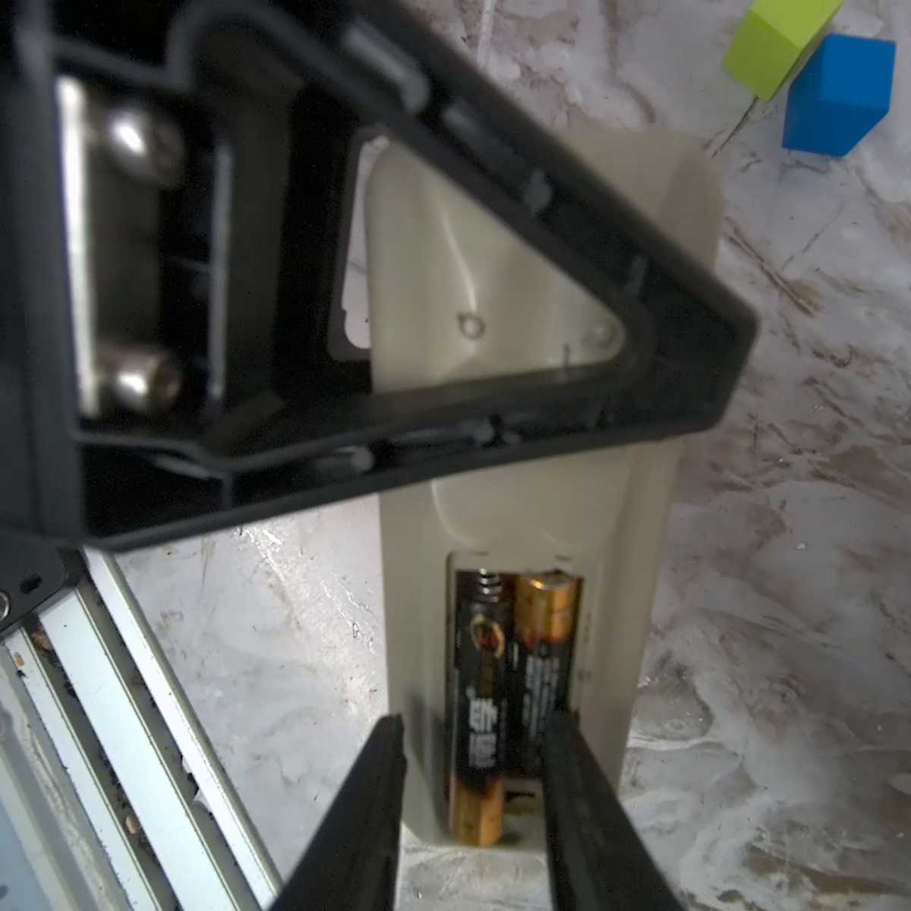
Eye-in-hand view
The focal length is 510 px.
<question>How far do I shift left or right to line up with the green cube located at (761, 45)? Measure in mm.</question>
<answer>133 mm to the right.</answer>
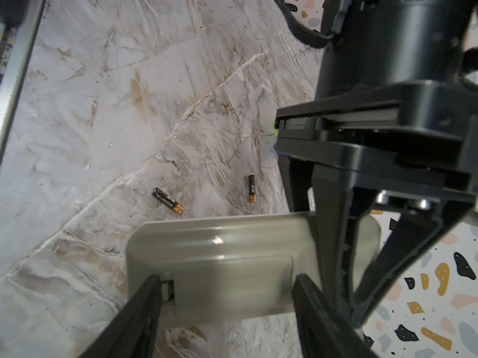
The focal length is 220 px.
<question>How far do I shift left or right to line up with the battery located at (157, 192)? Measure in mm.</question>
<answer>83 mm to the left.</answer>
